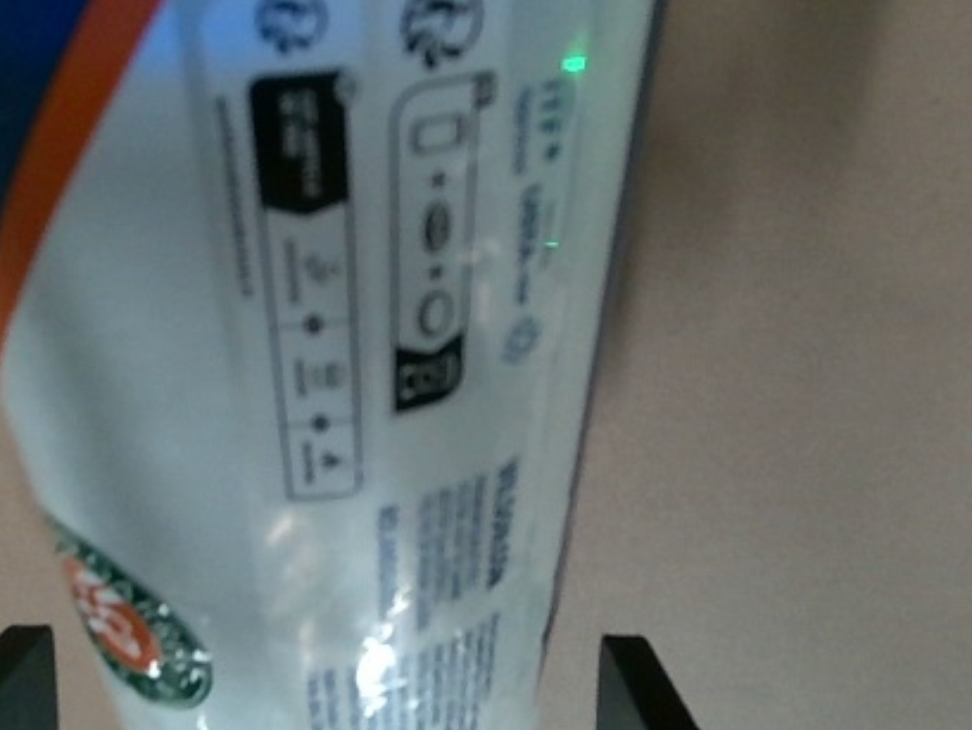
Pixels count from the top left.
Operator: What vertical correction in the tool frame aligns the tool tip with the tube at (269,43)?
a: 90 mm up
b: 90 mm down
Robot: a: 90 mm up
